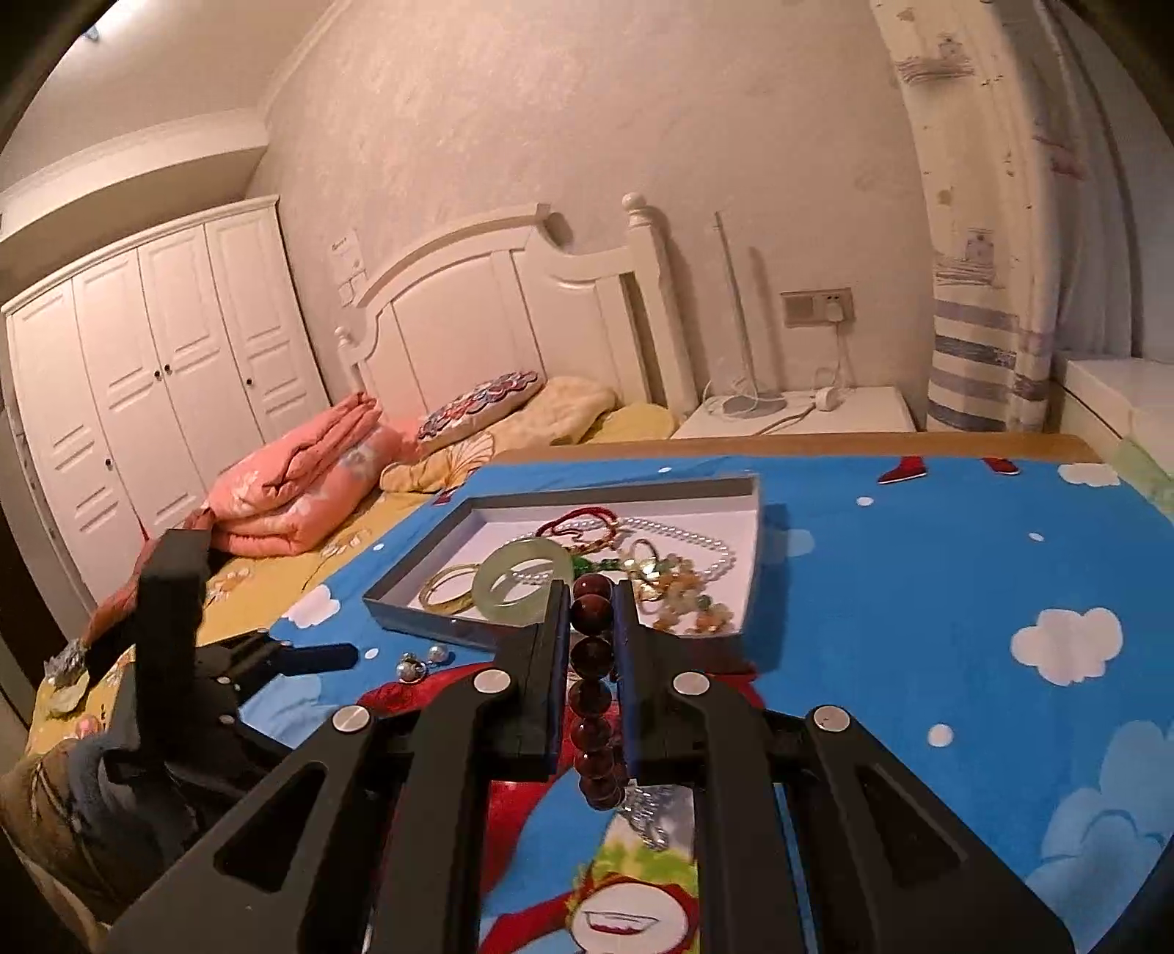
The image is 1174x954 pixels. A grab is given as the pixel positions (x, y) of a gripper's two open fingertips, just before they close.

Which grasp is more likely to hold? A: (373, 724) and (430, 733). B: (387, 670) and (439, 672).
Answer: B

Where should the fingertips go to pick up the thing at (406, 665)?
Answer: [[396, 689], [425, 651]]

